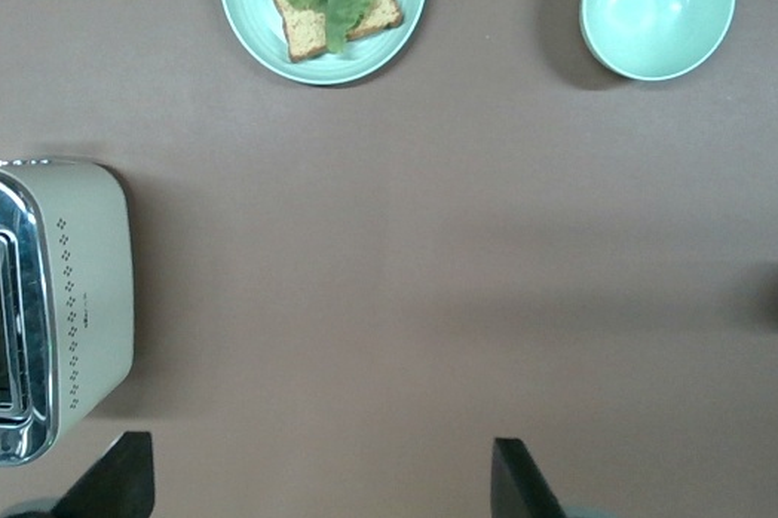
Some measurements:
Question: From the jaws, how far left or right is the toaster?
A. 25 cm to the right
B. 25 cm to the left
Answer: B

Question: Give the vertical distance between the gripper's pointing direction and the toaster in the hand-mounted camera view.
A. 5 cm down
B. 5 cm up
Answer: B

